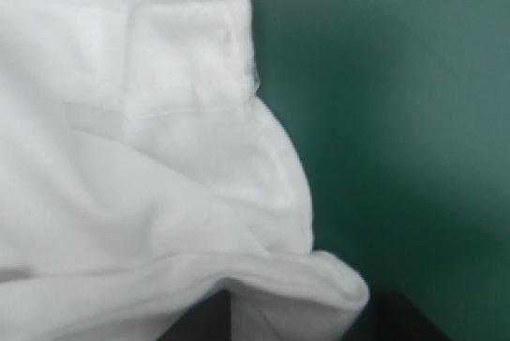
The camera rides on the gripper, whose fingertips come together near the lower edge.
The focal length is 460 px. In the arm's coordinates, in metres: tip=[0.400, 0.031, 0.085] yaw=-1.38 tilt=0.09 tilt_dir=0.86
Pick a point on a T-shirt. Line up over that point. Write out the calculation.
T-shirt: at (141, 187)
Where the gripper would land: (304, 325)
Offset right in the picture: about -0.039 m
Offset up in the picture: about 0.037 m
Picture right, in the arm's axes = (cos(yaw), sin(yaw)) = (cos(-1.38), sin(-1.38)) = (0.190, -0.982)
Picture up, in the arm's axes = (-sin(yaw), cos(yaw)) = (0.982, 0.190)
Move = offset right * picture right + offset up * picture up = -0.039 * (0.190, -0.982) + 0.037 * (0.982, 0.190) = (0.029, 0.045) m
New position = tip + move = (0.400, 0.031) + (0.029, 0.045) = (0.429, 0.076) m
Length of the move = sqrt(0.029^2 + 0.045^2) = 0.054 m
Lined up before moving (within 0.02 m)? 0.054 >= 0.02, so no
